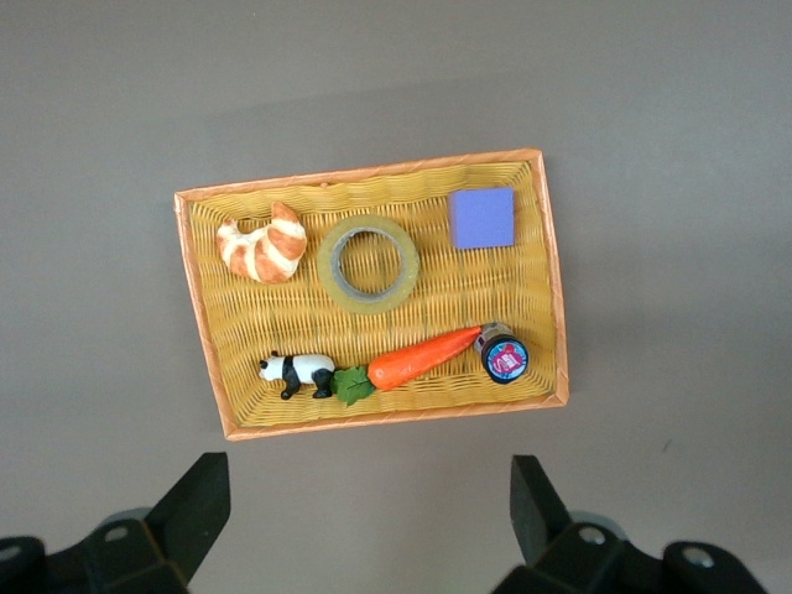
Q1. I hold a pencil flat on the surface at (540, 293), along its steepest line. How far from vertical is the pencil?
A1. Roughly 23°.

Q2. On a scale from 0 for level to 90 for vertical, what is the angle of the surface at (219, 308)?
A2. Roughly 67°.

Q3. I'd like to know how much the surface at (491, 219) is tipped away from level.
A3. Roughly 1°.

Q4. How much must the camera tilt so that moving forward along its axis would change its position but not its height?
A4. Roughly 82°.

